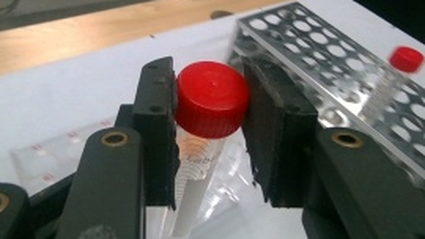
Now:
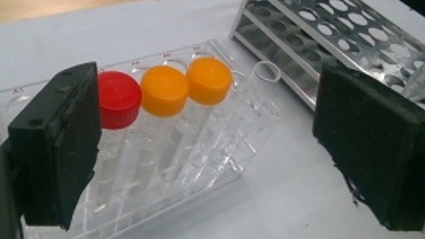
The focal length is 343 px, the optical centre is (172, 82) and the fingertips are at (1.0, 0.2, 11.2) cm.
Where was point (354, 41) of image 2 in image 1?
[333, 74]
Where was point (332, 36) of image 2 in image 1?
[312, 70]
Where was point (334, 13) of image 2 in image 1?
[314, 46]
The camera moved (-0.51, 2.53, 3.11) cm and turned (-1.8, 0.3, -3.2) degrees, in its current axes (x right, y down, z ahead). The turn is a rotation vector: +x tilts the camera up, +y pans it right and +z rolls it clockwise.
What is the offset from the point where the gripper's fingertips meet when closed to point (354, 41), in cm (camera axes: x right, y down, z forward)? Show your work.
In image 1: (333, 74)
Lens distortion: small
Without the rotation = (333, 74) rotated by (1.8, -0.3, 3.2) degrees = (331, 72)
Parallax in y = 72 - 41 = 31 px
Pixels from centre = 72 - 82 = -10 px
Depth = (focal length * move down - pixels from centre * move ahead) / parallax = (343 * 2.53 - (-10) * 3.11) / 31 = (867.79 - (-31.1)) / 31 = 898.89 / 31 = 29.0 cm
Right of the camera = (x - centre x) * depth / focal length = (354 - 172) * 29.0 / 343 = 15.4 cm
Down from the camera = (y - centre y) * depth / focal length = (41 - 82) * 29.0 / 343 = -3.5 cm
From the fingertips = (right, down, depth) - fingertips = (15.4, -3.5, 29.0) - (1.0, 0.2, 11.2) = (14.4, -3.7, 17.8) cm
Would the fingertips close on that exact spot? no
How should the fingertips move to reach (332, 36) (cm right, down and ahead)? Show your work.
In image 1: (312, 70)
Lens distortion: small
Without the rotation = (312, 70) rotated by (1.8, -0.3, 3.2) degrees = (311, 67)
Parallax in y = 67 - 36 = 31 px
Pixels from centre = 67 - 82 = -15 px
Depth = (focal length * move down - pixels from centre * move ahead) / parallax = (343 * 2.53 - (-15) * 3.11) / 31 = (867.79 - (-46.65)) / 31 = 914.44 / 31 = 29.5 cm
Right of the camera = (x - centre x) * depth / focal length = (332 - 172) * 29.5 / 343 = 13.8 cm
Down from the camera = (y - centre y) * depth / focal length = (36 - 82) * 29.5 / 343 = -4.0 cm
From the fingertips = (right, down, depth) - fingertips = (13.8, -4.0, 29.5) - (1.0, 0.2, 11.2) = (12.8, -4.2, 18.3) cm
Would the fingertips close on that exact spot? no
